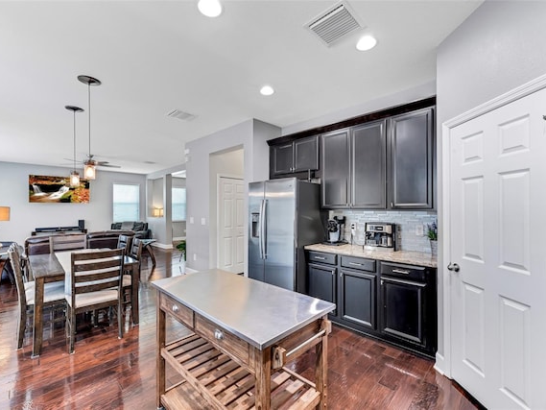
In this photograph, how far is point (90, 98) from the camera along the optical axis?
10.8ft

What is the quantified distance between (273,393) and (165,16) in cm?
264

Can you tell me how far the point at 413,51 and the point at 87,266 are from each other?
370 cm

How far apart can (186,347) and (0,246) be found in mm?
4435

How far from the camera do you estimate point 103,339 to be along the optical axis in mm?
2785

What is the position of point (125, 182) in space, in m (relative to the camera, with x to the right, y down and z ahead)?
(-5.58, -0.84, 9.76)

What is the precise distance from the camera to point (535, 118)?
141 centimetres

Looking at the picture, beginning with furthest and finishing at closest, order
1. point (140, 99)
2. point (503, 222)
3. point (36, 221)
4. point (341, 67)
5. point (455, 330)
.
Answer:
point (36, 221)
point (140, 99)
point (341, 67)
point (455, 330)
point (503, 222)

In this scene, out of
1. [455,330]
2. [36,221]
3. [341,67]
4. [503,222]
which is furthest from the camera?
[36,221]

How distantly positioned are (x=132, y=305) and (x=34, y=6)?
2.88 metres

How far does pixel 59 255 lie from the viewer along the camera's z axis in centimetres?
350

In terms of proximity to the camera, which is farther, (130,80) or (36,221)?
(36,221)

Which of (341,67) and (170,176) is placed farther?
(170,176)

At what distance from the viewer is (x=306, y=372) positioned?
2193 millimetres

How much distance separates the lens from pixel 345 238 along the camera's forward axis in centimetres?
362

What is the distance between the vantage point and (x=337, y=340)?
2733 mm

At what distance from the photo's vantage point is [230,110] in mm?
3716

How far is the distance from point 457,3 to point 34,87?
4.20 m

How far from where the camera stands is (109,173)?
9399mm

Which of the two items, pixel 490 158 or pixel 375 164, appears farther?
pixel 375 164

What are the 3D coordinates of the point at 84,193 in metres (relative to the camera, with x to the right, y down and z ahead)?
(-6.41, -0.39, 8.84)

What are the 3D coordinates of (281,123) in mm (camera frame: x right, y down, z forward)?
(151, -1370, 4271)

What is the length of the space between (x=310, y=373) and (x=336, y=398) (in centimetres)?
32
